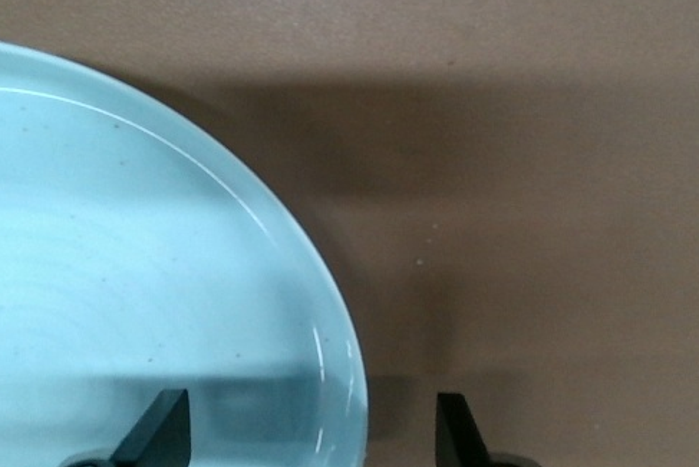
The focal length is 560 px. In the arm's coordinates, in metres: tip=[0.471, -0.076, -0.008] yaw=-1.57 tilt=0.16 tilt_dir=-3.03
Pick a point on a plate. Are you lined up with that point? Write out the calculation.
Plate: at (94, 259)
Where the gripper would land: (317, 417)
Gap right in the picture ≈ -0.057 m
Gap up in the picture ≈ 0.052 m
Picture right, in the arm's axes = (cos(yaw), sin(yaw)) = (cos(-1.57), sin(-1.57)) = (0.001, -1.000)
Picture up, in the arm's axes = (-sin(yaw), cos(yaw)) = (1.000, 0.001)
Move = gap right × picture right + gap up × picture up = -0.057 × (0.001, -1.000) + 0.052 × (1.000, 0.001) = (0.052, 0.057) m
New position = tip + move = (0.471, -0.076) + (0.052, 0.057) = (0.523, -0.019) m
Length of the move = √(0.052² + 0.057²) = 0.077 m
Lined up (within 0.02 m)? 0.077 ≥ 0.02, so no
